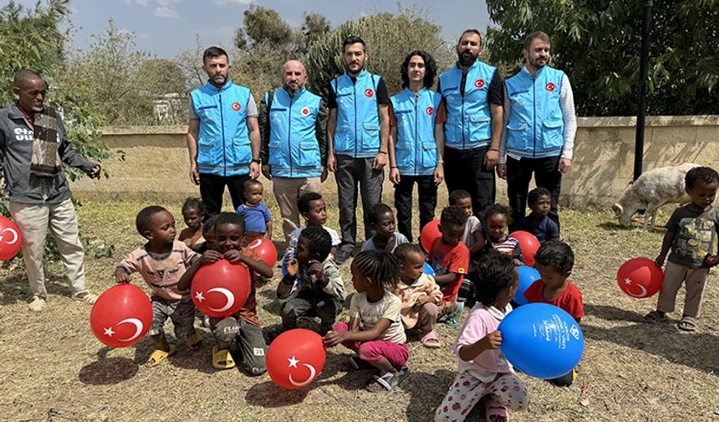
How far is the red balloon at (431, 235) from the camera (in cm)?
500.0
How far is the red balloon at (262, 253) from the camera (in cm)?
485.2
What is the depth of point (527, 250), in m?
4.629
